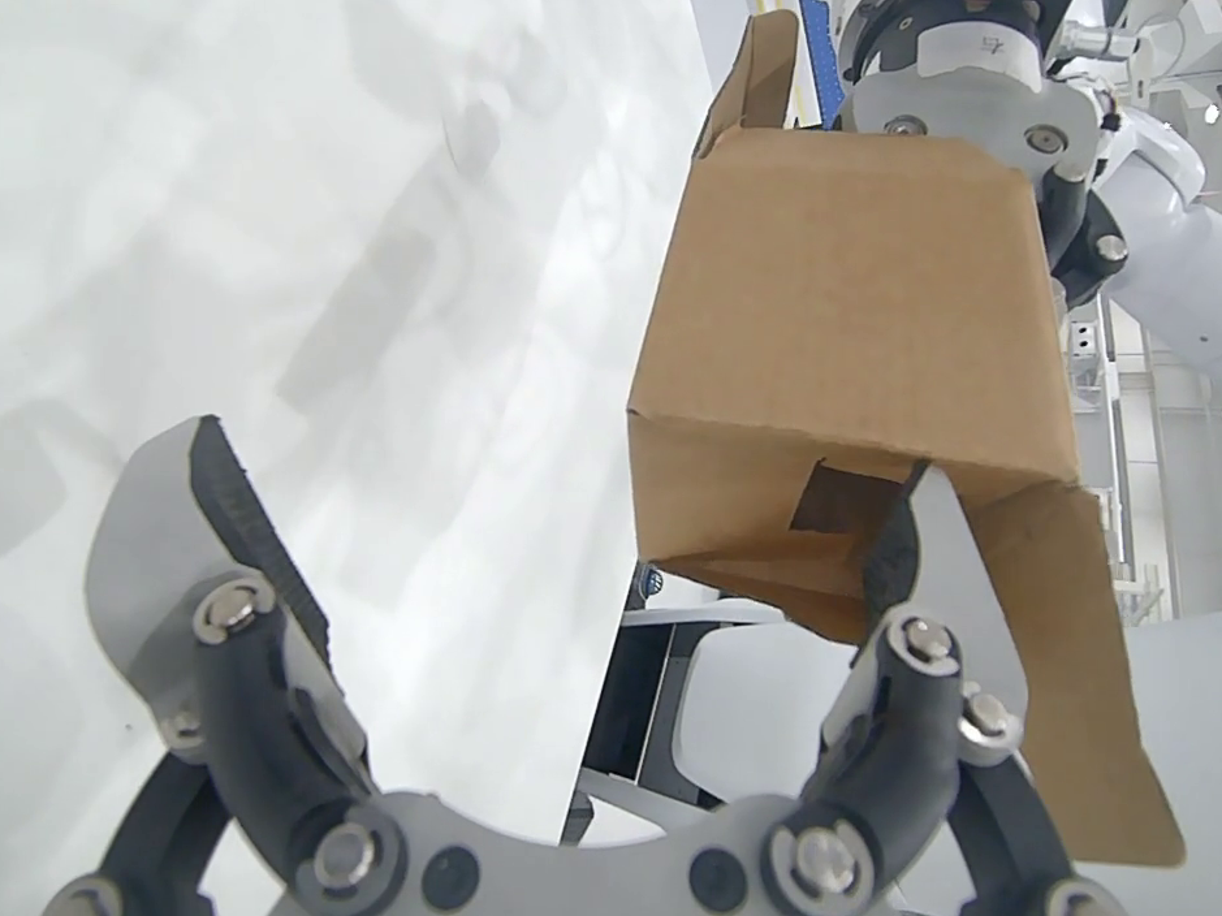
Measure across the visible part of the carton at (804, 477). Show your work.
Actual size ~ 8.9 cm
Edge pixels: (637, 516), (1071, 416)
Size in pixels = sqrt((1071 - 637)**2 + (516 - 416)**2) = 445 px
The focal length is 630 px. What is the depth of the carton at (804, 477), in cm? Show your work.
Depth = focal length * actual size / size in pixels = 630 * 8.9 / 445 = 12.6 cm
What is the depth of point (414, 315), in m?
0.25
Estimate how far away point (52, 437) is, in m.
0.15
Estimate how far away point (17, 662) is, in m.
0.14
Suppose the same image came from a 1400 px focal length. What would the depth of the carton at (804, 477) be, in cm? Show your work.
Depth = focal length * actual size / size in pixels = 1400 * 8.9 / 445 = 28.0 cm
